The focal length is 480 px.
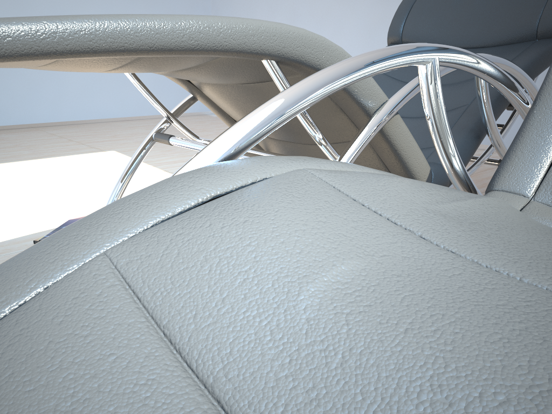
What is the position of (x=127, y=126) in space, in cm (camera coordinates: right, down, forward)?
(-160, -87, 516)

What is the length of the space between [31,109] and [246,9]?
104 inches

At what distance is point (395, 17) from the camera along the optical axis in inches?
83.2

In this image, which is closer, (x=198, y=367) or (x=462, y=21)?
(x=198, y=367)

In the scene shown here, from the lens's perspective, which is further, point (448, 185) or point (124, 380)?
point (448, 185)

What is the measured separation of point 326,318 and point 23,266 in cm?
21

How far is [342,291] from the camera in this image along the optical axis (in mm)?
266

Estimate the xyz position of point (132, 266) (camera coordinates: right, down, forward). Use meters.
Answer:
(-0.09, 0.04, 0.31)

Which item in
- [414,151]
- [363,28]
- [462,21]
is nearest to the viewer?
[414,151]

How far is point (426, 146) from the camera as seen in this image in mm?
1488

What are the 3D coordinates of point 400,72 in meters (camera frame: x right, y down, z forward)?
(0.50, -0.54, 1.91)

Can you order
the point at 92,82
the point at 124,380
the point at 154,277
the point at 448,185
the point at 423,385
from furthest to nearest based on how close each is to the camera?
the point at 92,82
the point at 448,185
the point at 154,277
the point at 124,380
the point at 423,385

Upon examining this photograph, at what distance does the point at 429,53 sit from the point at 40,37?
540 mm

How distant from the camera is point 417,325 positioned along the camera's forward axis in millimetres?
236

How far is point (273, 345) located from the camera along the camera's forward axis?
9.6 inches

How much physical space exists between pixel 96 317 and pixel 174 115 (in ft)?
4.36

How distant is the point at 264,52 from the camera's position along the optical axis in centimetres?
83

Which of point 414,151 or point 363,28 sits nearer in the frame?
point 414,151

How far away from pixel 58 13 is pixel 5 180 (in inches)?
118

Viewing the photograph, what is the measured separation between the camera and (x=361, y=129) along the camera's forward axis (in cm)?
100

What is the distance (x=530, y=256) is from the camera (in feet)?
1.06

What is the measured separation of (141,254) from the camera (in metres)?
0.31

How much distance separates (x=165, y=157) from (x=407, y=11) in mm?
1976
